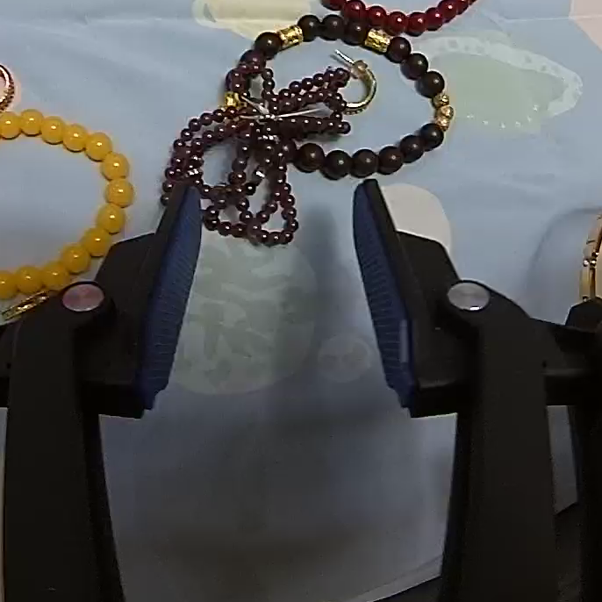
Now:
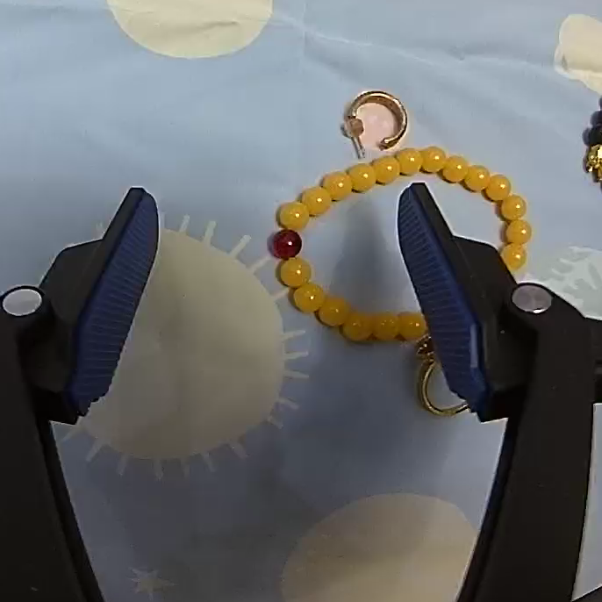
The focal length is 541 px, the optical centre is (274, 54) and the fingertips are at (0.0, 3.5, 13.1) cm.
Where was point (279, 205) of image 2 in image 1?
out of view
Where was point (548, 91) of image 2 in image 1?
[182, 43]
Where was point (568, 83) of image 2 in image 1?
[210, 33]
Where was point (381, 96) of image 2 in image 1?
out of view
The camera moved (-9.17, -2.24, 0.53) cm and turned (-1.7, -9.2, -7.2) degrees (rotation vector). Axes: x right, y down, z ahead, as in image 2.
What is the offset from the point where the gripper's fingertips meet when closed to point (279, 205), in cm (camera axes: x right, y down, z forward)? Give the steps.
In image 1: out of view, so can't triangulate
Estimated depth ≈ 13.9 cm
Right of the camera = (x - centre x) × depth / focal length = (279 - 274) × 13.9 / 541 = 0.1 cm
Down from the camera = (y - centre y) × depth / focal length = (205 - 54) × 13.9 / 541 = 3.9 cm
From the fingertips = (right, down, depth) - fingertips = (0.1, 3.9, 13.9) - (0.0, 3.5, 13.1) = (0.1, 0.4, 0.8) cm
Would the fingertips close on that exact spot? maybe
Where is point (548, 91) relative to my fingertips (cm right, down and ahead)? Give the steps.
In image 1: (182, 43)
Lens distortion: too large to triangulate
Estimated depth ≈ 16.3 cm
Right of the camera ≈ 9.1 cm
Down from the camera ≈ 1.2 cm
From the fingertips = (right, down, depth) - fingertips = (9.1, 1.2, 16.3) - (0.0, 3.5, 13.1) = (9.1, -2.3, 3.2) cm
Would the fingertips close on that exact spot? no
